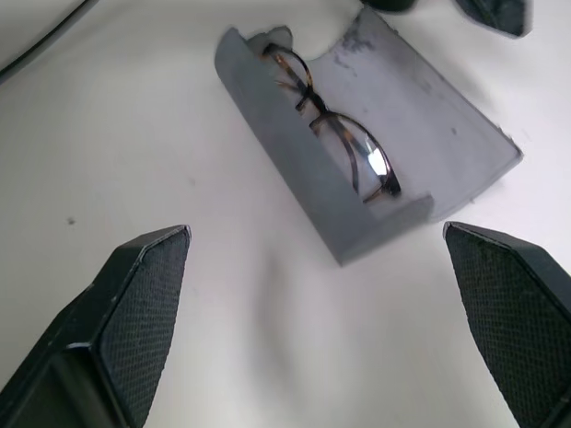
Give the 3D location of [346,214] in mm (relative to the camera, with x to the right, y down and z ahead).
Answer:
(29, 0, 176)

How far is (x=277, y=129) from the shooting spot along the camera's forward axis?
19.8 cm

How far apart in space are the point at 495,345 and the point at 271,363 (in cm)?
9.7

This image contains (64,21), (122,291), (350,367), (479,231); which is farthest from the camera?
(64,21)

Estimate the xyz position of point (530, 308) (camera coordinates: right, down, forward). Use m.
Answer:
(0.045, 0.018, 0.068)

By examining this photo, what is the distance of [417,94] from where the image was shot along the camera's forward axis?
236 millimetres

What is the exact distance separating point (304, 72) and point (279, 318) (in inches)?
6.52

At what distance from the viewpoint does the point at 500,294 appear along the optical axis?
0.251 feet

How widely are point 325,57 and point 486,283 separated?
22.1 cm

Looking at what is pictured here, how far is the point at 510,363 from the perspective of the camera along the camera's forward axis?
0.239 feet

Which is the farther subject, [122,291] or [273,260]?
[273,260]

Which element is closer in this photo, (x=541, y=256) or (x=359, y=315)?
(x=541, y=256)

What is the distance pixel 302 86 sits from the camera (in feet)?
0.78

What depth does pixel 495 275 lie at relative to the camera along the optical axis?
79 mm

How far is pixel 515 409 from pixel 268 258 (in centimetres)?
12.1

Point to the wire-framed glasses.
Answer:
[335, 133]

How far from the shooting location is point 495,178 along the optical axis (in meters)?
0.21

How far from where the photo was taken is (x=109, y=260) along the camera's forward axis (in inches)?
2.82
